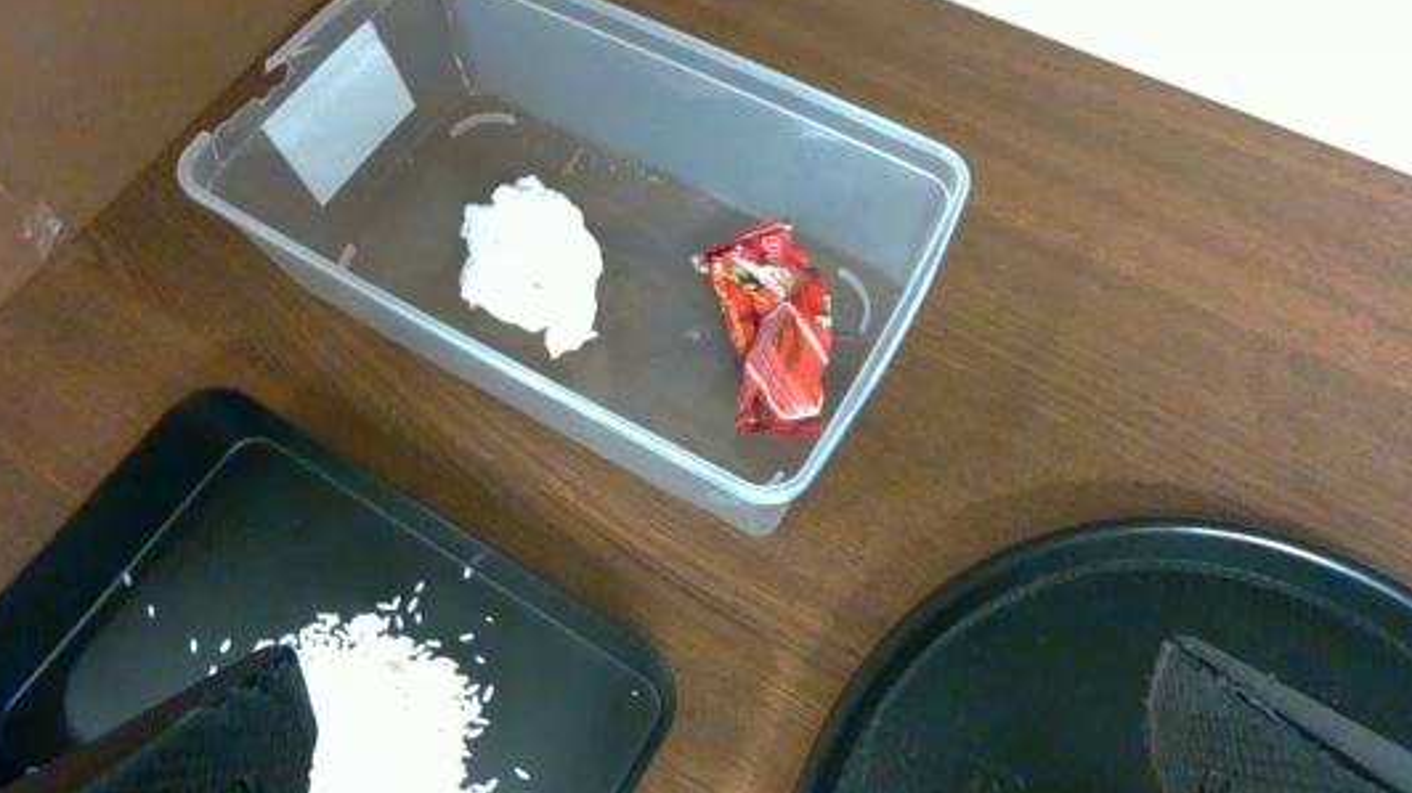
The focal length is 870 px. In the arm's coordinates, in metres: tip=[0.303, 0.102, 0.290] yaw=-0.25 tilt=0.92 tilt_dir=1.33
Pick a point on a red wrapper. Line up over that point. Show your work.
Red wrapper: pixel (768, 279)
Spot straight below the gripper: (737, 777)
Error right in the picture ≈ 0.013 m
Error up in the picture ≈ 0.224 m
Picture right, in the arm's axes = (cos(yaw), sin(yaw)) = (cos(-0.25), sin(-0.25)) = (0.969, -0.247)
Picture up, in the arm's axes = (-sin(yaw), cos(yaw)) = (0.247, 0.969)
Move = error right × picture right + error up × picture up = 0.013 × (0.969, -0.247) + 0.224 × (0.247, 0.969) = (0.068, 0.214) m
Goal = tip + move = (0.303, 0.102) + (0.068, 0.214) = (0.371, 0.316) m
Distance to move = √(0.068² + 0.214²) = 0.225 m
Lined up before the move (within 0.02 m)? 0.225 ≥ 0.02, so no
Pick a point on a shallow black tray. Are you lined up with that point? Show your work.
Shallow black tray: pixel (237, 531)
Spot straight below the gripper: (737, 777)
Error right in the picture ≈ -0.235 m
Error up in the picture ≈ 0.100 m
Picture right, in the arm's axes = (cos(yaw), sin(yaw)) = (cos(-0.25), sin(-0.25)) = (0.969, -0.247)
Picture up, in the arm's axes = (-sin(yaw), cos(yaw)) = (0.247, 0.969)
Move = error right × picture right + error up × picture up = -0.235 × (0.969, -0.247) + 0.100 × (0.247, 0.969) = (-0.203, 0.155) m
Goal = tip + move = (0.303, 0.102) + (-0.203, 0.155) = (0.100, 0.257) m
Distance to move = √((-0.203)² + 0.155²) = 0.255 m
Lined up (within 0.02 m)? 0.255 ≥ 0.02, so no
